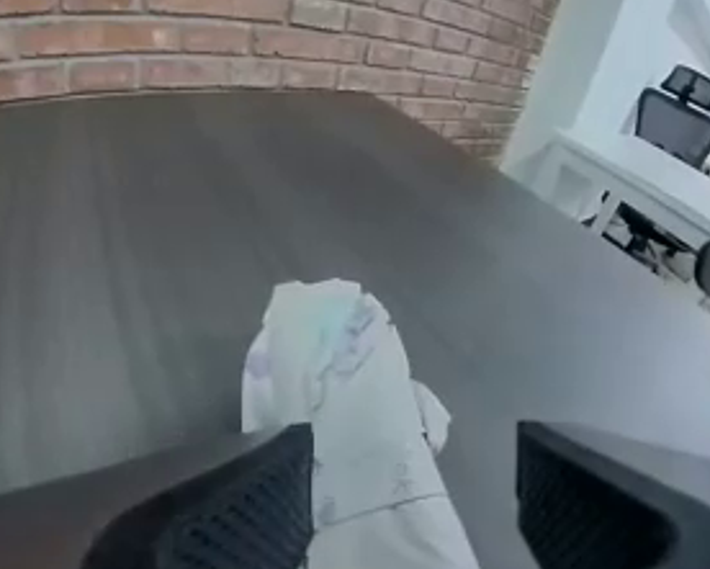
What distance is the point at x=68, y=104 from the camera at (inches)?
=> 19.0 in.
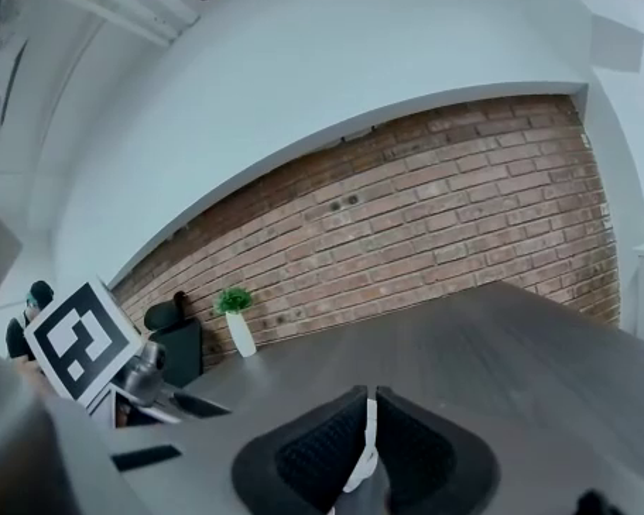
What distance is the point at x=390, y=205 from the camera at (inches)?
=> 29.6 in.
